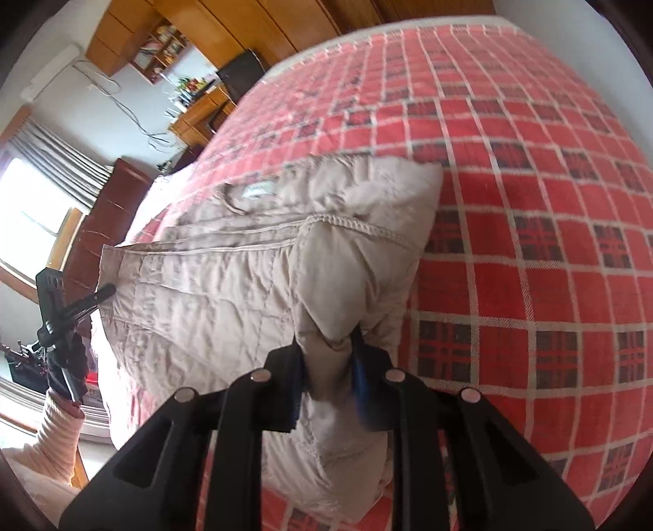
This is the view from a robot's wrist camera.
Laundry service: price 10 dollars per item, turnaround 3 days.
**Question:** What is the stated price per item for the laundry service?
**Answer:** The stated price is 10 dollars per item.

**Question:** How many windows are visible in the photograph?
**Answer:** One window

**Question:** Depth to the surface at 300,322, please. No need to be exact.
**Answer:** Approx. 0.11m.

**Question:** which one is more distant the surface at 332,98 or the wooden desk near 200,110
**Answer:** The wooden desk near 200,110.

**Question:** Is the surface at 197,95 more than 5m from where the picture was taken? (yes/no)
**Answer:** No.

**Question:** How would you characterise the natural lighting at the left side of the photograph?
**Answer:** Bright daylight enters through the window, which appears overexposed.

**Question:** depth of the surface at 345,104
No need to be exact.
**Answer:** Approx. 0.37m.

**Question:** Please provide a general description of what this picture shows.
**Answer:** A gripper's dark jaws reach toward a folded beige quilted item lying on a red plaid bed cover, while another person's arm holds a second dark device at the left of a bedroom.

